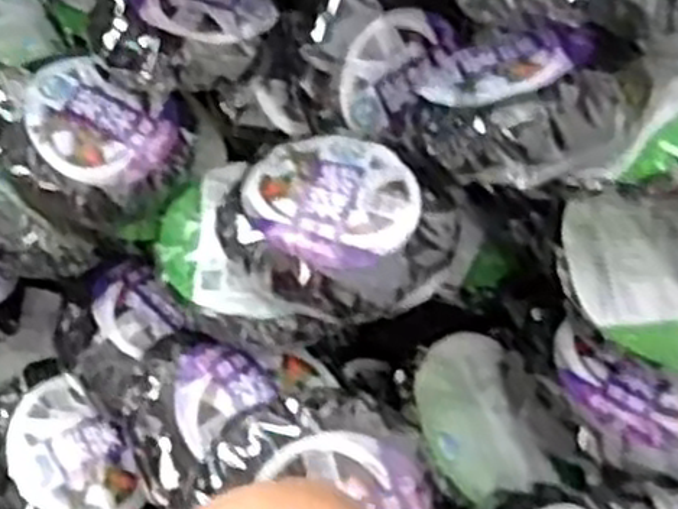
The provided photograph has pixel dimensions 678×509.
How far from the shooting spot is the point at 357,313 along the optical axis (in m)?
0.711

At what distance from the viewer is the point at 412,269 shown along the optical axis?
2.330 feet

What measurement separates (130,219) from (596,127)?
0.331 metres

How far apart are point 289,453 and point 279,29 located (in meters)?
0.339

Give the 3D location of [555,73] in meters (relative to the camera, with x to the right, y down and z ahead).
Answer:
(0.137, -0.122, 0.703)

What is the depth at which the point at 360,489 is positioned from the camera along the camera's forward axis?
0.658 metres

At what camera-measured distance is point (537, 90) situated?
2.283ft

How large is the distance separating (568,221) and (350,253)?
0.180 m

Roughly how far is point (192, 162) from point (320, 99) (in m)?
0.114

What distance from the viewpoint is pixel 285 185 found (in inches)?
28.49

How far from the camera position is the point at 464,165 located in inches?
28.12

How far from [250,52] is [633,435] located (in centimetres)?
37.9

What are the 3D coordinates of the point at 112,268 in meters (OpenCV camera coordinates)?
(-0.187, 0.012, 0.811)

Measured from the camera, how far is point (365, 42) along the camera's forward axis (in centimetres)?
79.7

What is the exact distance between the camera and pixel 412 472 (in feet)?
2.196

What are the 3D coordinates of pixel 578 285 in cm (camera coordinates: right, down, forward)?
(16.1, 1.8, 77.3)

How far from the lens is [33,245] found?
73.1 cm

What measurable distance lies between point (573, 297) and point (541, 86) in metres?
0.158
